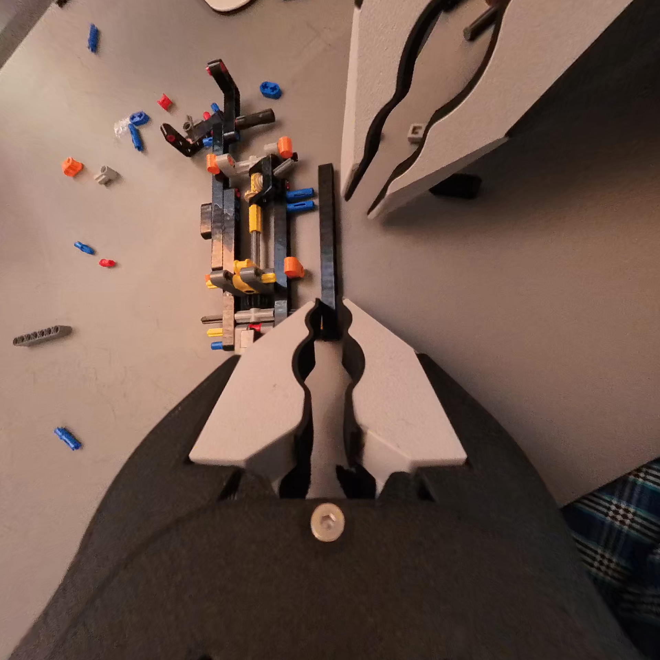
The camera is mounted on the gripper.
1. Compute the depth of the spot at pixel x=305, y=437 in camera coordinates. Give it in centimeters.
7.2 cm
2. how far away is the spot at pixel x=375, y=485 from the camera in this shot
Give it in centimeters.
13.9 cm
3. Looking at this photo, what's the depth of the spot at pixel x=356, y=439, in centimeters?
7.1 cm
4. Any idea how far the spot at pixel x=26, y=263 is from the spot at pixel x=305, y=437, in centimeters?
32.6 cm
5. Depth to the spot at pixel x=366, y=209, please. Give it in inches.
6.2 in
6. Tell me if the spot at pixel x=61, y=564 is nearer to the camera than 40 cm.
yep
